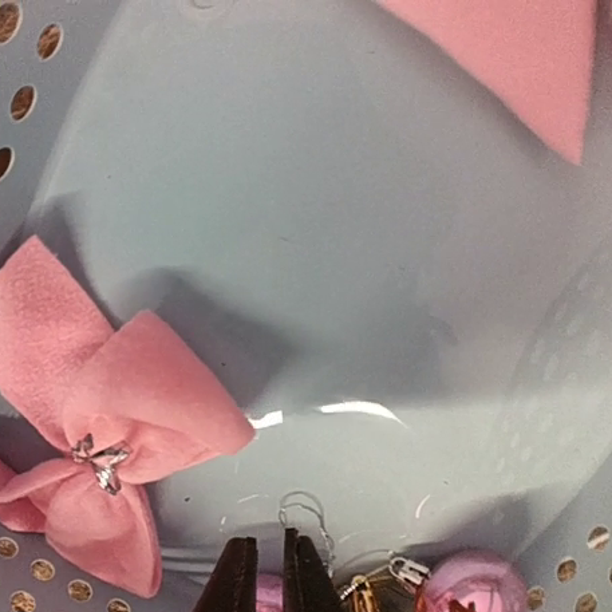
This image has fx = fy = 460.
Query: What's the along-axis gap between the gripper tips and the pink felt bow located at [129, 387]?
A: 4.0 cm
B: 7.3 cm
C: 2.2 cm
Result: C: 2.2 cm
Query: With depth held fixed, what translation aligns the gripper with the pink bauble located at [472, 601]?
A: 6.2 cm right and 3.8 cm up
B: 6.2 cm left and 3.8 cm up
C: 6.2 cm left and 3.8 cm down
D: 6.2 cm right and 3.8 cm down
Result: D: 6.2 cm right and 3.8 cm down
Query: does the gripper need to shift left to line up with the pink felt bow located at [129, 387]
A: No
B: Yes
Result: B: Yes
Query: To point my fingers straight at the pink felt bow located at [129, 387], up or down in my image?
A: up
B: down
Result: A: up
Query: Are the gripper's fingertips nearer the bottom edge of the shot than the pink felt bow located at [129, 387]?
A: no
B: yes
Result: B: yes
